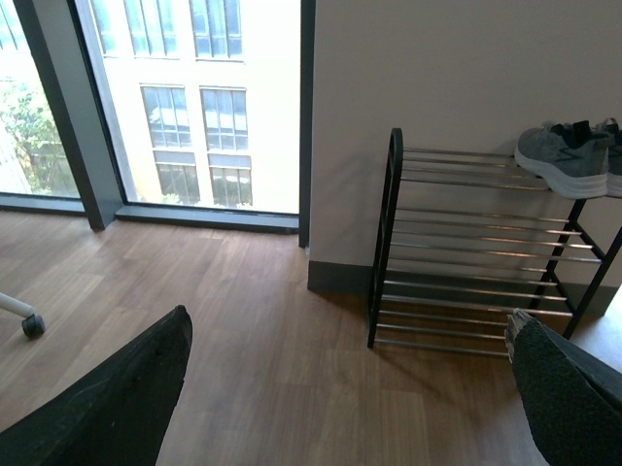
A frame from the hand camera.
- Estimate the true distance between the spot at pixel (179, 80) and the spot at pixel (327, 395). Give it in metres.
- 1.165 meters
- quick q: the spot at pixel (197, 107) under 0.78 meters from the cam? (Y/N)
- N
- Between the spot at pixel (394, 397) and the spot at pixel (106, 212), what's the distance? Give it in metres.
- 1.298 meters
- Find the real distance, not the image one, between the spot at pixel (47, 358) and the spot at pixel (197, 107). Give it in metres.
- 0.942 meters
